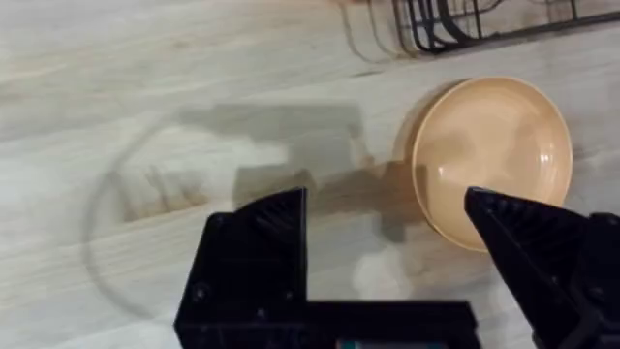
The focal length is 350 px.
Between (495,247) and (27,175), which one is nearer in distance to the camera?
(495,247)

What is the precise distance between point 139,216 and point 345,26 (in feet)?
0.869

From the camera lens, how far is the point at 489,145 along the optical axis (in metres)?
0.375

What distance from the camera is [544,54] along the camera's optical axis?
38.5 centimetres

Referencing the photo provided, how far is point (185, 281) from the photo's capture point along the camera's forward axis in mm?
326

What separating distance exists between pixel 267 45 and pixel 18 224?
0.886 ft

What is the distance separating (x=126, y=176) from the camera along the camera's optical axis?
31.6 cm

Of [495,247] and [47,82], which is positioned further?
[47,82]

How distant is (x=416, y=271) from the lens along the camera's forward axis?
14.35 inches

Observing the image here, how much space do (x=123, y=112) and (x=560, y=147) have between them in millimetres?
450

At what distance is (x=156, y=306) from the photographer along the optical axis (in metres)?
0.322

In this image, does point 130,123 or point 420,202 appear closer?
point 130,123

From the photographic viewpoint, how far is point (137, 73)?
0.317 m

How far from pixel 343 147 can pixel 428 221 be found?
114 millimetres

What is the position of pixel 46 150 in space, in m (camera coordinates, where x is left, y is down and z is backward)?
(0.227, -0.024, -0.306)

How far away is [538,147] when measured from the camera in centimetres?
38.5

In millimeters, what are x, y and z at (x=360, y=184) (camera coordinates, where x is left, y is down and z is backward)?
(-54, 7, -352)

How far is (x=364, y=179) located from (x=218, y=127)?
0.151 m

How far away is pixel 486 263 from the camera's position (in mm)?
377

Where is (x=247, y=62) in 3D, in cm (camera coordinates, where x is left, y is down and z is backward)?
(5.6, -10.9, -33.3)

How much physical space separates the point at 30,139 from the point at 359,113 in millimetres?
296
